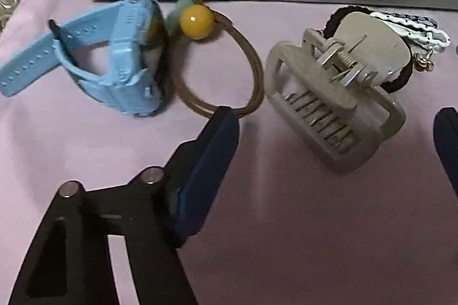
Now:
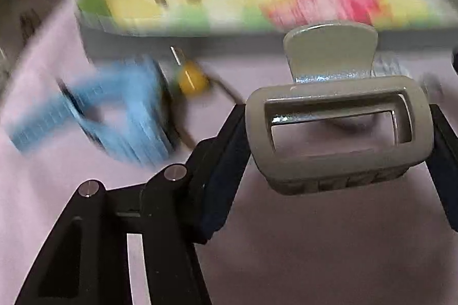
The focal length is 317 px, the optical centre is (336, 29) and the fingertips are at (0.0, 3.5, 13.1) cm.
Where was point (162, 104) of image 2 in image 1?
[157, 48]
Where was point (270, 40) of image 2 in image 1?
out of view
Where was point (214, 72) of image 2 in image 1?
[225, 16]
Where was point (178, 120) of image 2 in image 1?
[175, 67]
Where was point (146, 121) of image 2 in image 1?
[135, 70]
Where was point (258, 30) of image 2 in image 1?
out of view
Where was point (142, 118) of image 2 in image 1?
[132, 66]
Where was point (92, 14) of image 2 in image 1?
out of view
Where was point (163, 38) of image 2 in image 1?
out of view
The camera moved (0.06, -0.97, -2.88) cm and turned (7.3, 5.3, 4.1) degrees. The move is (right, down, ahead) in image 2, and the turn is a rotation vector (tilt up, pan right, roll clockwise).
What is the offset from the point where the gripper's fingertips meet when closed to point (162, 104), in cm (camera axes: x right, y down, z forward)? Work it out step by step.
Match in image 1: (157, 48)
Lens distortion: too large to triangulate
Depth ≈ 13.8 cm
Right of the camera ≈ -8.7 cm
Down from the camera ≈ 3.7 cm
From the fingertips = (right, down, depth) - fingertips = (-8.7, 3.7, 13.8) - (0.0, 3.5, 13.1) = (-8.7, 0.2, 0.7) cm
Between the fingers? no
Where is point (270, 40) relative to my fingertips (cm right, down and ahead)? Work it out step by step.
Match in image 1: out of view, so can't triangulate
Depth ≈ 21.1 cm
Right of the camera = (x - centre x) × depth / focal length = (270 - 336) × 21.1 / 317 = -4.4 cm
Down from the camera = (y - centre y) × depth / focal length = (40 - 29) × 21.1 / 317 = 0.7 cm
From the fingertips = (right, down, depth) - fingertips = (-4.4, 0.7, 21.1) - (0.0, 3.5, 13.1) = (-4.4, -2.8, 8.0) cm
Between the fingers? no
